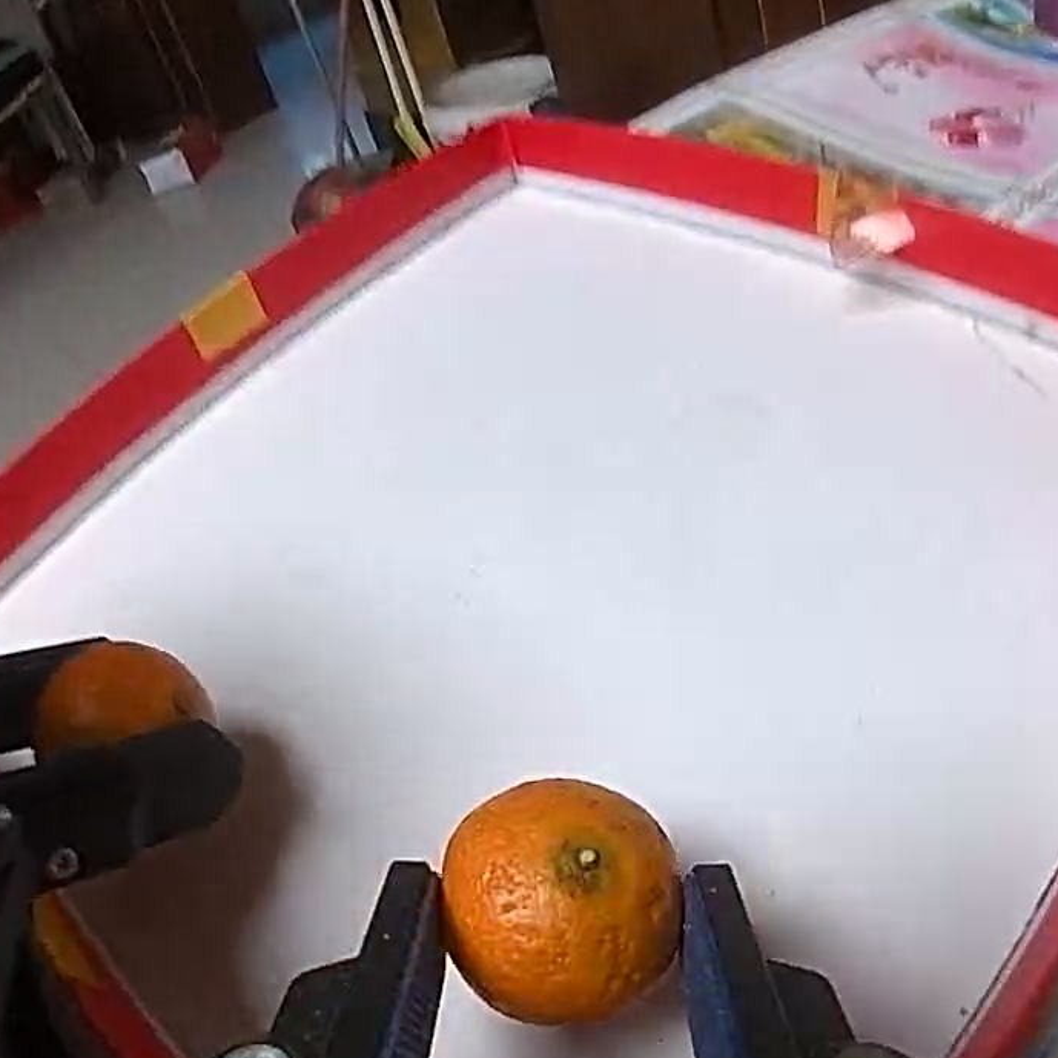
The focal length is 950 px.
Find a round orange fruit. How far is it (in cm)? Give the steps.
Location: (558, 879)
Edges: (549, 779), (572, 1022)
Size in the image = sqrt((572 - 549)^2 + (1022 - 779)^2) = 244 px
True size: about 3.0 cm
Depth = focal length * true size / size in the image = 950 * 3.0 / 244 = 11.7 cm
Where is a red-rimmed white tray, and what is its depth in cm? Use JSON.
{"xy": [558, 455], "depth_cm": 21.5}
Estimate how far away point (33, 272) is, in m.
2.634
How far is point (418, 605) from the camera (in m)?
0.196
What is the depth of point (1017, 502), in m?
0.182
